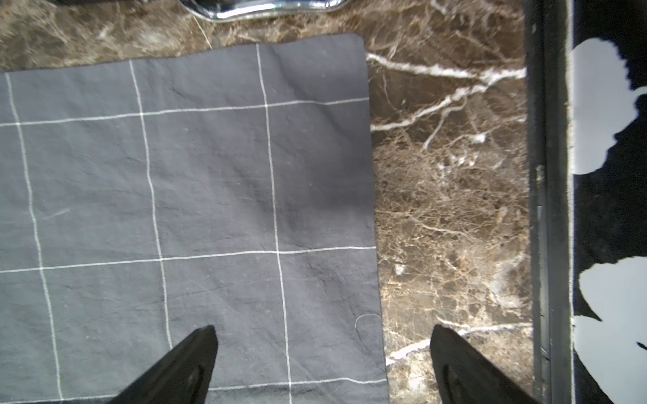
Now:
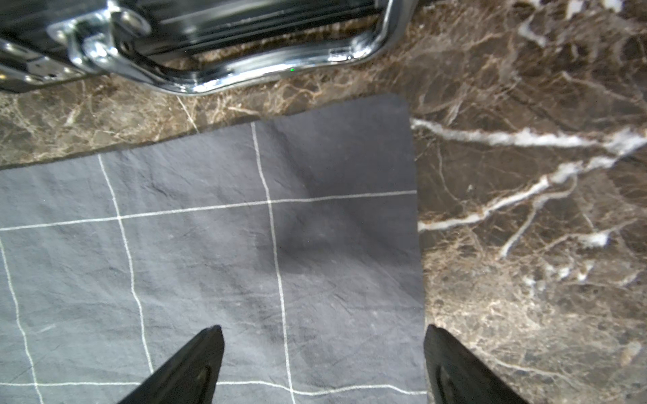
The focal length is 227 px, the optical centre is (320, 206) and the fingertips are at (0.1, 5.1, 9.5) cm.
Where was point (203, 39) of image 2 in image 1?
out of view
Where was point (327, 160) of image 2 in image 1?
[309, 76]
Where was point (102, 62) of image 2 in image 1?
out of view
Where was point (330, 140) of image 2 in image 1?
[312, 62]
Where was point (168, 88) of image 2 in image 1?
[199, 11]
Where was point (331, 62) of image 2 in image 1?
[314, 6]
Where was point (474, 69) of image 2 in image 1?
[405, 24]
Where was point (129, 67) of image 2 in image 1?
out of view
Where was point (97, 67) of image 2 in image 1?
out of view
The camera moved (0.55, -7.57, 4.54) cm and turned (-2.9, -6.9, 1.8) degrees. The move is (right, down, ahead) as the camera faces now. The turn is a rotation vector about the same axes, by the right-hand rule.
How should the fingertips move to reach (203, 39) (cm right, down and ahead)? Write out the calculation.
In image 1: out of view, so can't triangulate
Estimated depth ≈ 9.4 cm
Right of the camera ≈ -4.9 cm
Down from the camera ≈ -6.5 cm
From the fingertips = (right, down, depth) - fingertips = (-4.9, -6.5, 9.4) - (0.1, 5.1, 9.5) = (-5.0, -11.6, -0.1) cm
Between the fingers? no
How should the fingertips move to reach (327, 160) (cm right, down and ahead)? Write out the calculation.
In image 1: (309, 76)
Lens distortion: small, but non-square pixels can throw off triangulation
Estimated depth ≈ 12.0 cm
Right of the camera = (x - centre x) · depth / focal length = (327 - 320) · 12.0 / 227 = 0.4 cm
Down from the camera = (y - centre y) · depth / focal length = (160 - 206) · 12.0 / 227 = -2.4 cm
From the fingertips = (right, down, depth) - fingertips = (0.4, -2.4, 12.0) - (0.1, 5.1, 9.5) = (0.3, -7.5, 2.5) cm
Between the fingers? no
